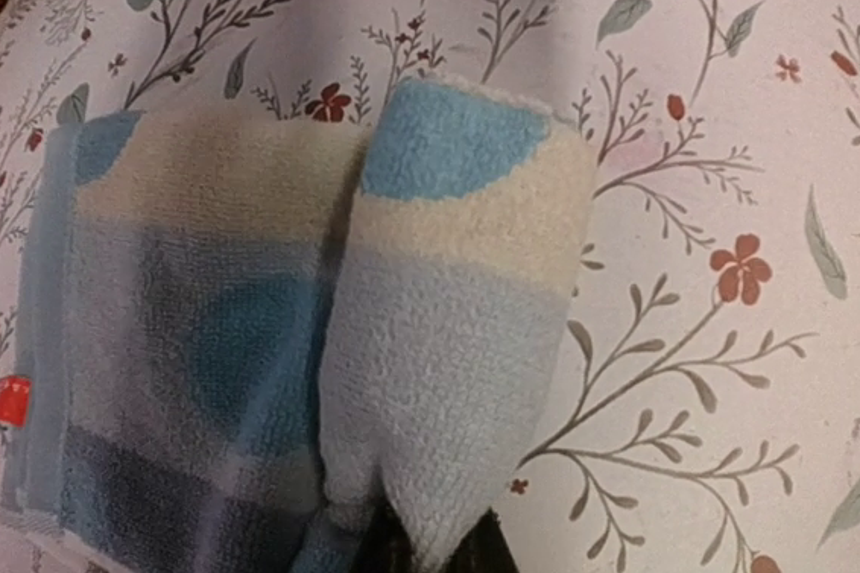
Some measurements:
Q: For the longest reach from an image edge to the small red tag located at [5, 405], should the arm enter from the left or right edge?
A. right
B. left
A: A
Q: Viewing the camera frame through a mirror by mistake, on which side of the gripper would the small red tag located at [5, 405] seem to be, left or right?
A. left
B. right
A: B
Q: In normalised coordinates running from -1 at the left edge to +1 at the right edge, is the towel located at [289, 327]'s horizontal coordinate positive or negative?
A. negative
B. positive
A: A
